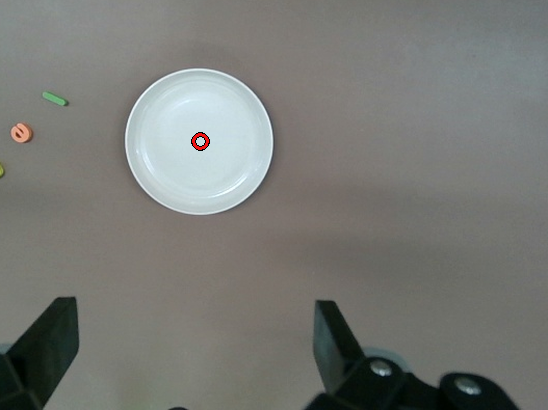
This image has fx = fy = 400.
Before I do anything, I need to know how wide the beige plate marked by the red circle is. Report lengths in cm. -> Approx. 20.0 cm
